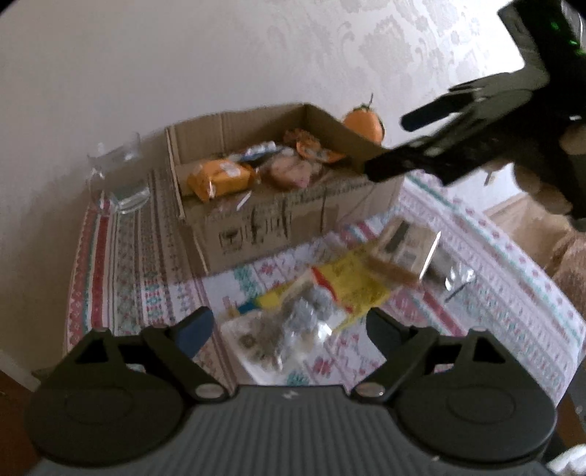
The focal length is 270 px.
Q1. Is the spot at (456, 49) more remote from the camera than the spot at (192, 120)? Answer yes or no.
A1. Yes

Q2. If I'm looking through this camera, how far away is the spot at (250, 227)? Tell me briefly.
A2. 241 millimetres from the camera.

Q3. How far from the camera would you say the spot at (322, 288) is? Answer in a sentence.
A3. The depth is 218 millimetres.

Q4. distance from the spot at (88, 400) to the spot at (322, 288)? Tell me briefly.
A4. ~190 millimetres

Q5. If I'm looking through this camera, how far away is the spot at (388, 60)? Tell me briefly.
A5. Approximately 450 millimetres.

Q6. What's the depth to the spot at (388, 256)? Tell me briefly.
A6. 242 millimetres, roughly.

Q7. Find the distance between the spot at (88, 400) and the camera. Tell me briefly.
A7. Looks like 43 millimetres.

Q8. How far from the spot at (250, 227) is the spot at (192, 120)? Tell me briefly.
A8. Approximately 255 millimetres.

